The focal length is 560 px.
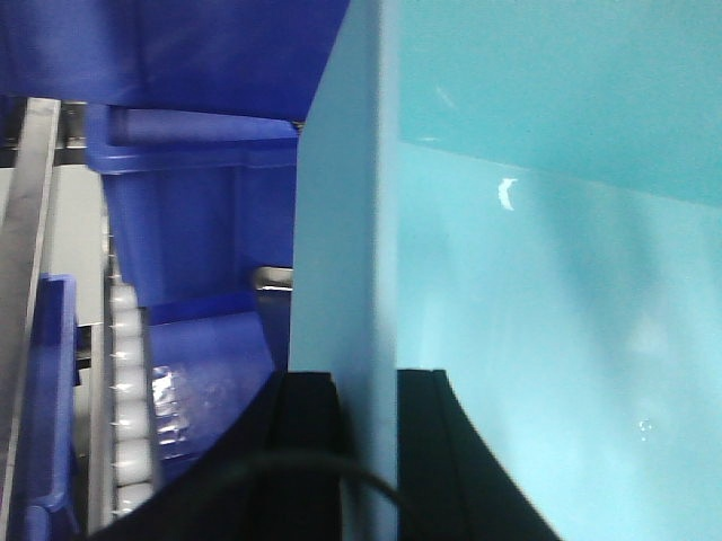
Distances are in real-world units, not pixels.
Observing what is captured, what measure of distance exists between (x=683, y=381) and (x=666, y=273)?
47 mm

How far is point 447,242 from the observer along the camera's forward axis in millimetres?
229

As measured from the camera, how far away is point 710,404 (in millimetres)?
240

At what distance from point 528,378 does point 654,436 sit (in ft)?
0.190

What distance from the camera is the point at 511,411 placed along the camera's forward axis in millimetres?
218

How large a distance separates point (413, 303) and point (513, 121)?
0.088 metres

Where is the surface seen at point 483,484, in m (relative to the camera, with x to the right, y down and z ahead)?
(0.018, 0.032, 0.076)

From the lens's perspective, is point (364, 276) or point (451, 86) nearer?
point (364, 276)

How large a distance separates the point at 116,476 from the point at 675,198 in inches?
16.61

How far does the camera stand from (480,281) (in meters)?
0.225

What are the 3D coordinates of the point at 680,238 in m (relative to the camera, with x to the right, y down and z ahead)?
(0.154, -0.004, 0.260)

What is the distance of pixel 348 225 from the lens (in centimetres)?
13.2

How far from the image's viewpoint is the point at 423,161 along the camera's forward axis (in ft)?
0.794

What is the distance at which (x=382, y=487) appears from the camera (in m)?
0.079

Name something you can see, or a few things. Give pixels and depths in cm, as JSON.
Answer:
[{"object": "light blue bin", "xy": [540, 282], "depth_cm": 22.8}]

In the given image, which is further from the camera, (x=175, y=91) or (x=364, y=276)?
(x=175, y=91)

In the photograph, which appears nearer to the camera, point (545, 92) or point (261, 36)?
point (545, 92)

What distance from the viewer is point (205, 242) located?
0.498 metres
